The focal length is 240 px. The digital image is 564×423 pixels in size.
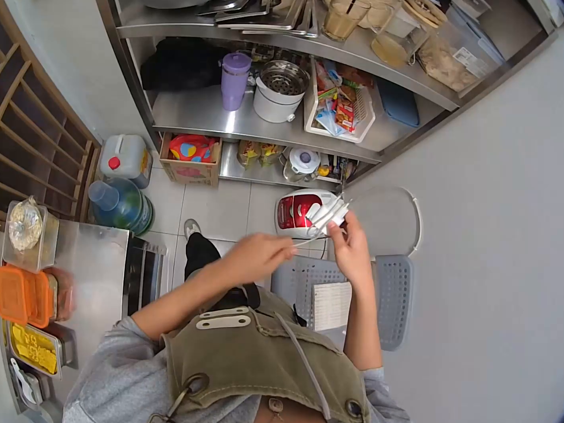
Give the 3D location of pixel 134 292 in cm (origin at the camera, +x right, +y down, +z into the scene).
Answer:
(-60.2, 34.1, 83.5)

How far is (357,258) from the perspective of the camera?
35.6cm

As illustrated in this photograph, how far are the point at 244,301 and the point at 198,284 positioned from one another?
13.8 cm

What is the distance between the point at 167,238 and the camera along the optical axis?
1.292 m

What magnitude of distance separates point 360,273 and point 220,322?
8.52 inches

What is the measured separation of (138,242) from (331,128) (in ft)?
2.982

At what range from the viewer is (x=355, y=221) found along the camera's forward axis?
14.81 inches

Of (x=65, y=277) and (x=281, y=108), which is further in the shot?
(x=281, y=108)

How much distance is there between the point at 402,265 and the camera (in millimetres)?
817

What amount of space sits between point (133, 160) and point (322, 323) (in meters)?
1.189

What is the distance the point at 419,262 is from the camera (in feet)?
2.467

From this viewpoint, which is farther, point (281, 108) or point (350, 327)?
point (281, 108)

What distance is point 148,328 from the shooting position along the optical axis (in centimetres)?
30.6

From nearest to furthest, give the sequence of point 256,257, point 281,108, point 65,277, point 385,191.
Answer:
1. point 256,257
2. point 65,277
3. point 281,108
4. point 385,191

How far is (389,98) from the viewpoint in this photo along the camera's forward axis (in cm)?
71.3

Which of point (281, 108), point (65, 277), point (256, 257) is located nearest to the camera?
point (256, 257)

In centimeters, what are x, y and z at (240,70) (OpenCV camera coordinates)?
(-11.4, -43.5, 65.3)

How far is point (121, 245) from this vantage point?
578mm

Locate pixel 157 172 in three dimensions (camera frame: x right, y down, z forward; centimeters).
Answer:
(-78.9, -24.9, 139.4)

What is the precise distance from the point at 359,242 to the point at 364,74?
0.676 meters

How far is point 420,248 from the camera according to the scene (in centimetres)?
76.7

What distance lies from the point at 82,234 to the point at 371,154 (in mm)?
1112
